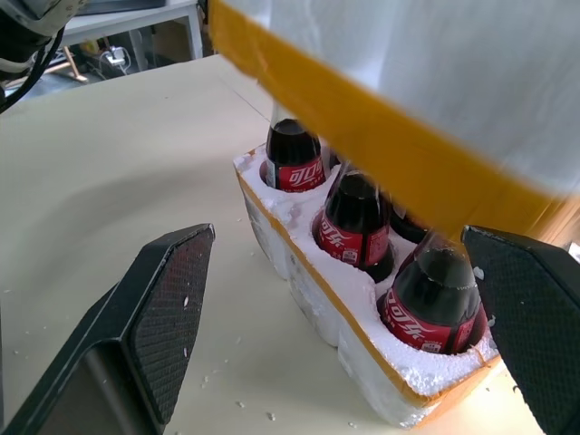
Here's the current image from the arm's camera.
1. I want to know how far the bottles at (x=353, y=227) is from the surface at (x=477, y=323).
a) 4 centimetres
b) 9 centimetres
b) 9 centimetres
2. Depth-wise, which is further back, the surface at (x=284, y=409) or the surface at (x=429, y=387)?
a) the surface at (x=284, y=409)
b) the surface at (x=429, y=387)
a) the surface at (x=284, y=409)
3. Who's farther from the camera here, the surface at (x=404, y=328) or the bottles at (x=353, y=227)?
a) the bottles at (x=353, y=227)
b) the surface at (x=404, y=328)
a) the bottles at (x=353, y=227)
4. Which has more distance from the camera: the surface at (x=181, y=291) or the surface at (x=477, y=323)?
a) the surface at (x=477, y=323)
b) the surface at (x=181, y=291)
a) the surface at (x=477, y=323)
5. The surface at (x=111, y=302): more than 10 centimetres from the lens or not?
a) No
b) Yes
a) No
